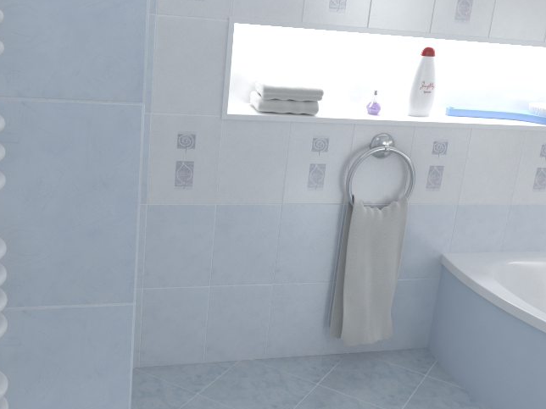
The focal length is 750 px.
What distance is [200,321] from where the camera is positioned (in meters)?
2.92

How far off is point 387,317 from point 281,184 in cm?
75

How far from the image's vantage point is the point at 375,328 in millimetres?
3064

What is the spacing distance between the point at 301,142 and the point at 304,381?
930 millimetres

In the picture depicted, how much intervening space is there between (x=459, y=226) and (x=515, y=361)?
62 centimetres

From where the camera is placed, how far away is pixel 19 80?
3.52 feet

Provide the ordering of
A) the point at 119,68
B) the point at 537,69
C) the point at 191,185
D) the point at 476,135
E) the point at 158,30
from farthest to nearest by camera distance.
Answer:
the point at 537,69, the point at 476,135, the point at 191,185, the point at 158,30, the point at 119,68

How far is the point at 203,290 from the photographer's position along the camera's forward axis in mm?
2881

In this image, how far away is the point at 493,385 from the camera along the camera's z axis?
2849mm

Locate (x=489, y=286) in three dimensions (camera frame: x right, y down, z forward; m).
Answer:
(0.83, 0.31, 2.85)

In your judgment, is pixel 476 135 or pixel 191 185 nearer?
pixel 191 185

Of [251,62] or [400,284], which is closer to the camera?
[251,62]

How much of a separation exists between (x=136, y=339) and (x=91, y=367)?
5.41 feet

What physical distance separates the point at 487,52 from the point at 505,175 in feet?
1.70

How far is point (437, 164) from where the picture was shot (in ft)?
9.79

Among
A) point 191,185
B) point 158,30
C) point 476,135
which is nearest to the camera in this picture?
point 158,30

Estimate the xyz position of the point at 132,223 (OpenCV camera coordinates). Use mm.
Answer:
(-221, 29, 1191)

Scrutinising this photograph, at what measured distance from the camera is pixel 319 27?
2.65m

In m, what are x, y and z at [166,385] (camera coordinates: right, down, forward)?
(-0.40, 0.67, 2.81)

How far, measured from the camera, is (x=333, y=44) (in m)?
2.90

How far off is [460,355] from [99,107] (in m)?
2.27

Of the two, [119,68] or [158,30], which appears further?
[158,30]

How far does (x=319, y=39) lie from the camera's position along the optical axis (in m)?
2.87
